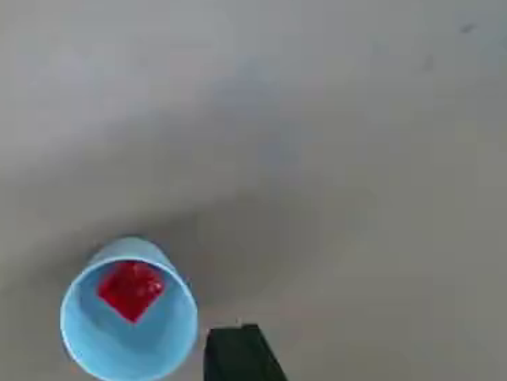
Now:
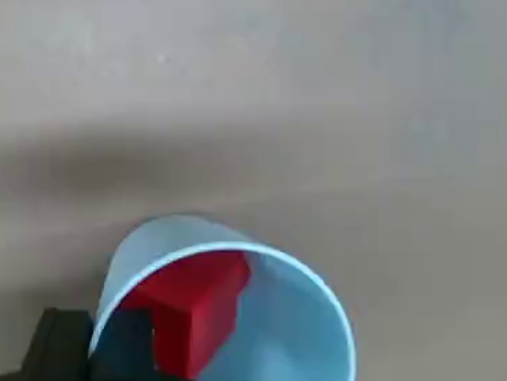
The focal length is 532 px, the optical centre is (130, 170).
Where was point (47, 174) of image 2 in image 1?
[43, 228]
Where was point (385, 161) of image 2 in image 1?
[239, 178]
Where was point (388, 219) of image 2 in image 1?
[249, 212]
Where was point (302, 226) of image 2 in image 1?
[198, 227]
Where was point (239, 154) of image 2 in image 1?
[151, 193]
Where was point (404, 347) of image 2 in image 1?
[279, 286]
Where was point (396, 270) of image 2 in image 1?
[262, 241]
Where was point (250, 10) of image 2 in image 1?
[138, 110]
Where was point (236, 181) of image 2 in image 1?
[153, 209]
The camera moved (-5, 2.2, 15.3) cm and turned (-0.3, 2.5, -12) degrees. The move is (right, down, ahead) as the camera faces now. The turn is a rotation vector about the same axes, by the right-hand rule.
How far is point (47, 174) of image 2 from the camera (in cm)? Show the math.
In image 1: (43, 228)
Lens distortion: small
Corrected for the turn = (43, 228) rotated by (0.3, -2.5, 12) degrees = (9, 204)
Parallax in x = 9 − 47 = -38 px
Pixels from centre = 9 − 130 = -121 px
Depth = (focal length × move right − pixels from centre × move ahead) ÷ parallax = (532 × (-5) − (-121) × 15.3) ÷ (-38) = (-2660 − (-1851.3)) ÷ (-38) = -808.7 ÷ (-38) = 21.3 cm
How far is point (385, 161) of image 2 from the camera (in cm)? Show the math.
In image 1: (239, 178)
Lens distortion: small
Corrected for the turn = (239, 178) rotated by (0.3, -2.5, 12) degrees = (211, 195)
Parallax in x = 211 − 385 = -174 px
Pixels from centre = 211 − 130 = 81 px
Depth = (focal length × move right − pixels from centre × move ahead) ÷ parallax = (532 × (-5) − 81 × 15.3) ÷ (-174) = (-2660 − 1239.3) ÷ (-174) = -3899.3 ÷ (-174) = 22.4 cm
